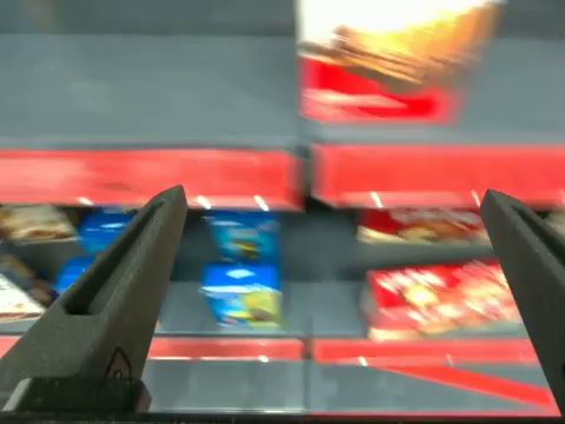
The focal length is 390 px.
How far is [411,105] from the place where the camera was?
27.3 centimetres

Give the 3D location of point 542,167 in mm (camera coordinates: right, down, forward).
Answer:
(196, -33, 275)

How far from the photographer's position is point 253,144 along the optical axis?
0.925ft

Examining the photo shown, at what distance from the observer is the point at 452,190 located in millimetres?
287

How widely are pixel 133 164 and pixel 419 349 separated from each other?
0.527 meters

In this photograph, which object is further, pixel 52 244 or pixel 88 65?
pixel 52 244

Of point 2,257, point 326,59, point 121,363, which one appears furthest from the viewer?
point 2,257

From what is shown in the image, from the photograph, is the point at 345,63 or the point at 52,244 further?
the point at 52,244

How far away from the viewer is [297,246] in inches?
27.82

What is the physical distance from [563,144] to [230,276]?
422 millimetres

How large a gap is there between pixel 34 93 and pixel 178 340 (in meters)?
0.423

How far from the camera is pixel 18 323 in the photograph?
63.6 centimetres

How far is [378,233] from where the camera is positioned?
0.672 metres

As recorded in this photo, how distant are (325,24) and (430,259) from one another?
0.539 m

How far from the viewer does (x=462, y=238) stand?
26.50 inches

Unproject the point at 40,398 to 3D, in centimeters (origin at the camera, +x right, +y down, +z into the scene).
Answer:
(-3.7, 2.9, 6.2)

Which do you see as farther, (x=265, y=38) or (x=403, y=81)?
(x=265, y=38)

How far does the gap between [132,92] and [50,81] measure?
0.074 m

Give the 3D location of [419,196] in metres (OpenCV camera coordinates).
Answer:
(0.106, -0.012, 0.289)

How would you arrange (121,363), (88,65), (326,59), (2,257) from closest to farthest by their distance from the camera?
(121,363) < (326,59) < (88,65) < (2,257)

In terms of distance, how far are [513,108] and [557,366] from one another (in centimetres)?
26.8

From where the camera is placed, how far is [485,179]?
0.925ft

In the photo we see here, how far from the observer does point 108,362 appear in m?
0.076
